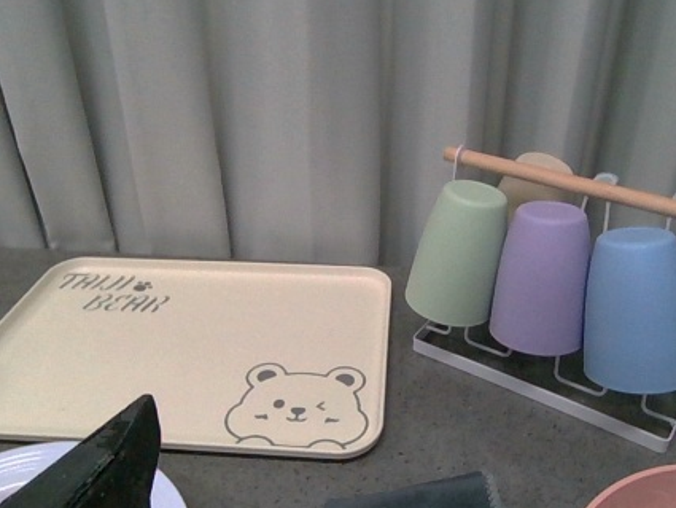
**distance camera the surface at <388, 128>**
68.9 cm

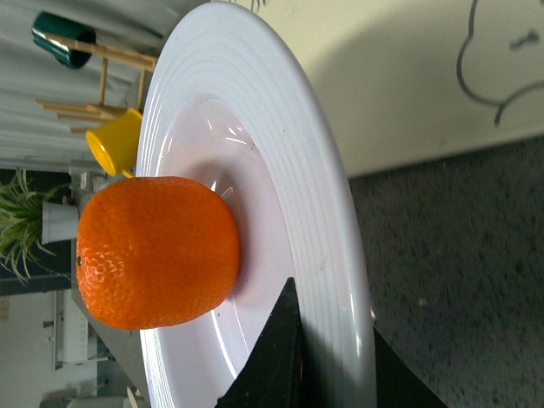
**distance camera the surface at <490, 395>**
15.5 cm

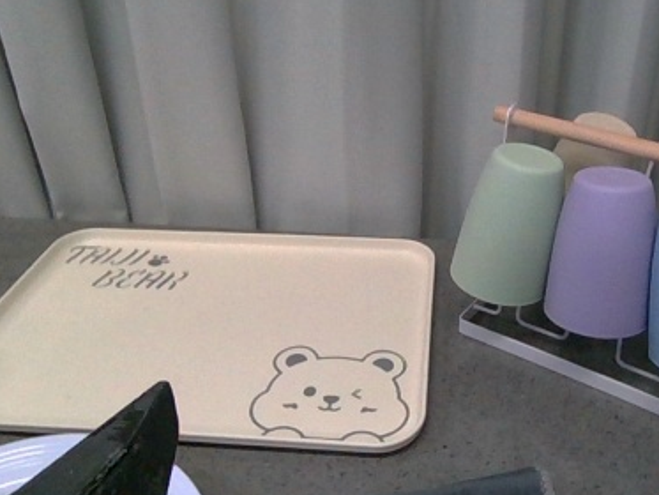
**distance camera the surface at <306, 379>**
55.3 cm

